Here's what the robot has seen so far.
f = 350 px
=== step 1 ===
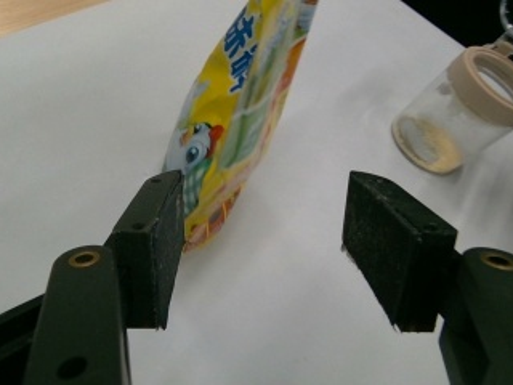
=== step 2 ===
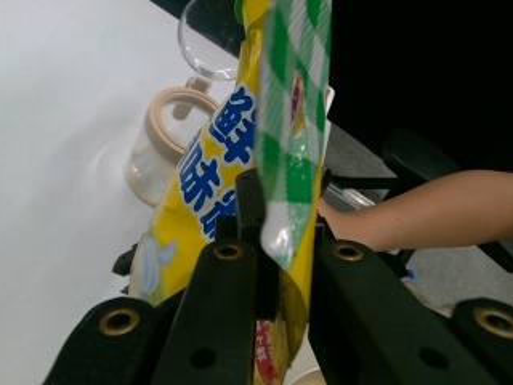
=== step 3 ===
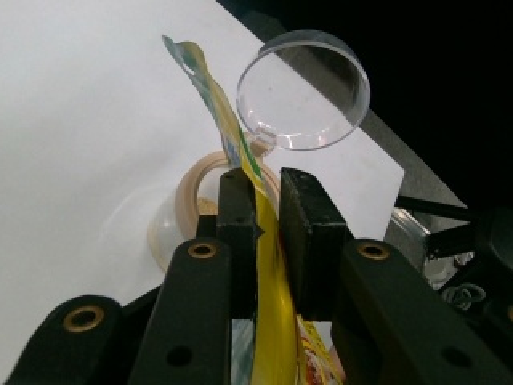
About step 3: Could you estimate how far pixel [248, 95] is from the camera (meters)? 0.218 meters
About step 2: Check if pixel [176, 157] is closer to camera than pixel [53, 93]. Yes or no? yes
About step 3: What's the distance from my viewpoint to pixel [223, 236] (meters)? 0.081 meters
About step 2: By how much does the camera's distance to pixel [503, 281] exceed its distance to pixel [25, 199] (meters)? 1.632 meters
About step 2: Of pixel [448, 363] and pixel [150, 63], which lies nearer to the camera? pixel [448, 363]
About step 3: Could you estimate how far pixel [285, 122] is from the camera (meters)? 0.234 meters
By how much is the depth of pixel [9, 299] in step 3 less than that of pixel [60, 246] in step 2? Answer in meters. 0.059 meters
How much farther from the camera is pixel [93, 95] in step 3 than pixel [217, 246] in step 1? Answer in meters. 0.068 meters
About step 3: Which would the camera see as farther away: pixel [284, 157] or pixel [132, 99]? pixel [284, 157]
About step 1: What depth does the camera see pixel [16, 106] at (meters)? 0.230 meters
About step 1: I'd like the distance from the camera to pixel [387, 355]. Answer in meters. 0.245 meters
